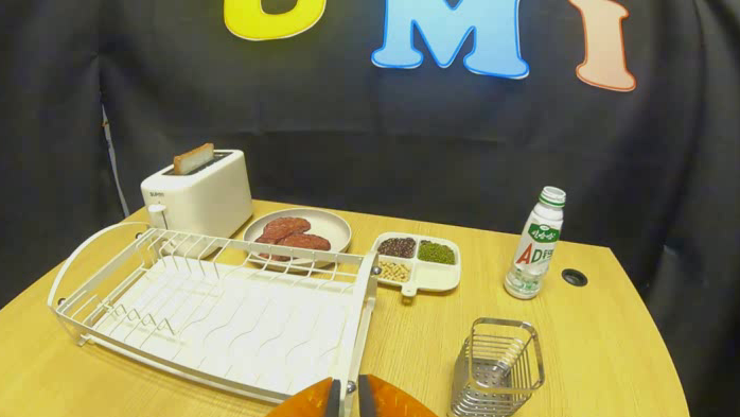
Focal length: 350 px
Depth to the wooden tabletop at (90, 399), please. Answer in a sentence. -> The z-distance from the camera to the wooden tabletop at (90, 399) is 10.1 inches.
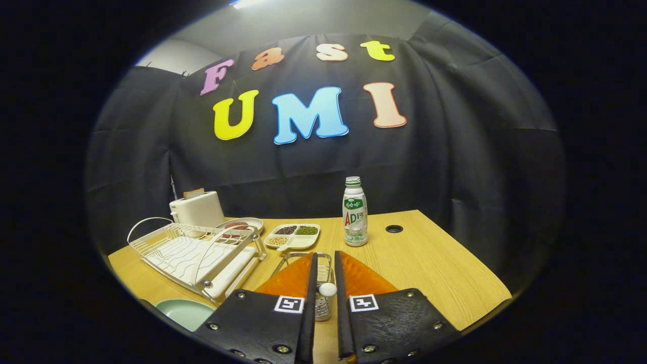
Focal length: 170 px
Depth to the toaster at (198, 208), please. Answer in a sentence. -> The z-distance from the camera to the toaster at (198, 208) is 18.3 inches.
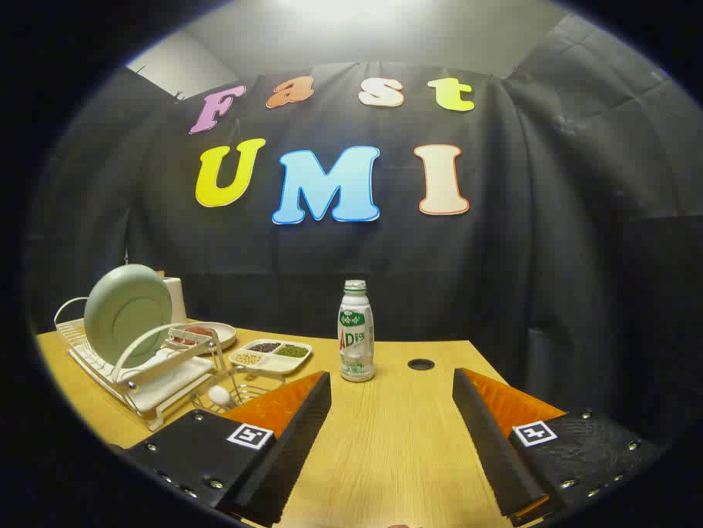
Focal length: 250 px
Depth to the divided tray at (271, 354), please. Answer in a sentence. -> The z-distance from the camera to the divided tray at (271, 354) is 18.9 inches.
